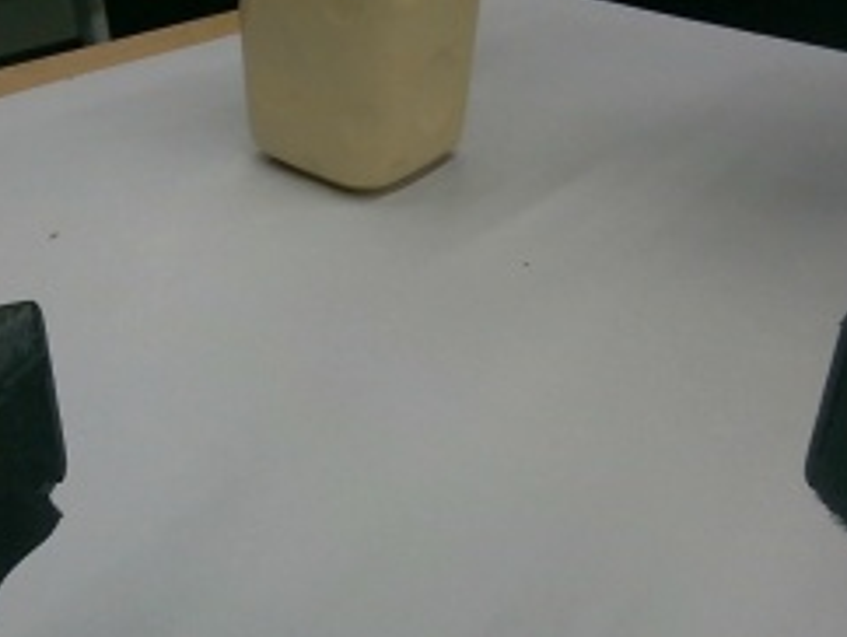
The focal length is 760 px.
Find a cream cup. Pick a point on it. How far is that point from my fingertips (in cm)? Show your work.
Where the fingertips would meet: pixel (446, 411), depth ≈ 11.4 cm
Cream cup: pixel (362, 54), depth ≈ 29.1 cm
Ahead = object depth - fingertip depth = 29.1 - 11.4 = 17.7 cm
Right of the fingertips ≈ -1.7 cm
Down from the fingertips ≈ -12.5 cm
Total distance = √(ahead² + right² + down²) = √(17.7² + (-1.7)² + (-12.5)²) = 21.7 cm
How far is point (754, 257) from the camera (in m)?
0.31
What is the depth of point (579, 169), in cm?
36.7
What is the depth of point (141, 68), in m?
0.45
